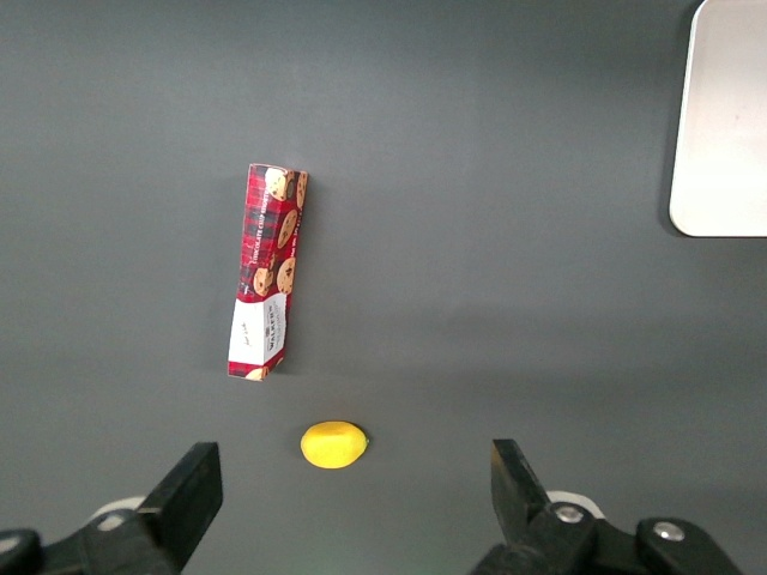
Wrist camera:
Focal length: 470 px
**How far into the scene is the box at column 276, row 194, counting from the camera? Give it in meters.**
about 0.460 m

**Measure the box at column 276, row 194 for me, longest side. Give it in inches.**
about 8.8 in

